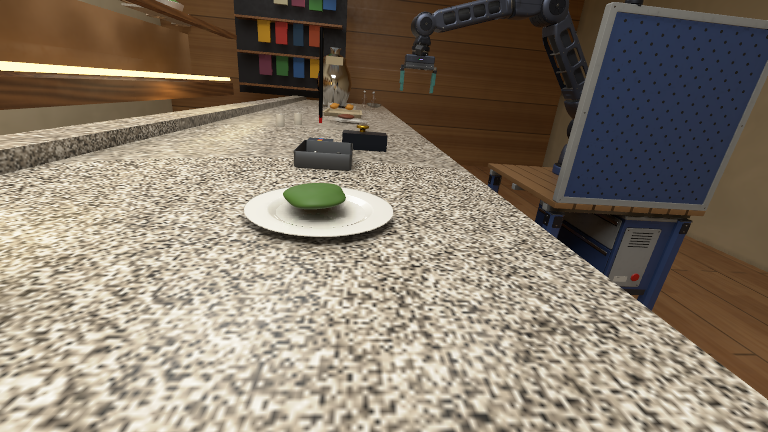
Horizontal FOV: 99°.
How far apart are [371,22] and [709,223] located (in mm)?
4823

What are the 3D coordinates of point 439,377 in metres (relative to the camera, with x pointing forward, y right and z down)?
(0.297, 0.050, 0.145)

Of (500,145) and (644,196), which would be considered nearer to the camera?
(644,196)

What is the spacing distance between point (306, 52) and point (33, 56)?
10.773 feet

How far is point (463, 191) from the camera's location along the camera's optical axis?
883 millimetres

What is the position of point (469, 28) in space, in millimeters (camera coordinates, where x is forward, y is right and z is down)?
(5122, 1323, -2902)

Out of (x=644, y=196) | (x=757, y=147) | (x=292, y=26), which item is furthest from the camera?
(x=292, y=26)

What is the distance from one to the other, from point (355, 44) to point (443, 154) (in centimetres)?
443.8

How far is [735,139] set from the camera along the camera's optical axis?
1073 millimetres

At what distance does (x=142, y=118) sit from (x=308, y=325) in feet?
4.632

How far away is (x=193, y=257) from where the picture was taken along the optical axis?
1.495 ft

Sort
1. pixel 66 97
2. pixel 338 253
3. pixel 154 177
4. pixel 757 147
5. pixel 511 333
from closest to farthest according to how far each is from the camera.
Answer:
pixel 511 333 < pixel 338 253 < pixel 154 177 < pixel 66 97 < pixel 757 147

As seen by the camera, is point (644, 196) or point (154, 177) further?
point (644, 196)

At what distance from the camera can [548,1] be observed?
1.227 metres

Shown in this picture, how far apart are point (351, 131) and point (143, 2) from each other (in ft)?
4.962

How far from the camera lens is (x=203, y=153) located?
1.054 meters

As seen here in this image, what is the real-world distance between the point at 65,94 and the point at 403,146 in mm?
1469

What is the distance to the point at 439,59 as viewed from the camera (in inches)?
206.72

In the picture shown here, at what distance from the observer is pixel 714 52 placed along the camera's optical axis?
97.3 cm

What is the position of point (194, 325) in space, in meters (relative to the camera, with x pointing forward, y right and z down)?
(0.333, -0.191, 0.110)

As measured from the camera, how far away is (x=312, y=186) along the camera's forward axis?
2.058 feet

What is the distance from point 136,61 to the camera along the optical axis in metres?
2.426

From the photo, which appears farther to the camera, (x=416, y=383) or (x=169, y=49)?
(x=169, y=49)
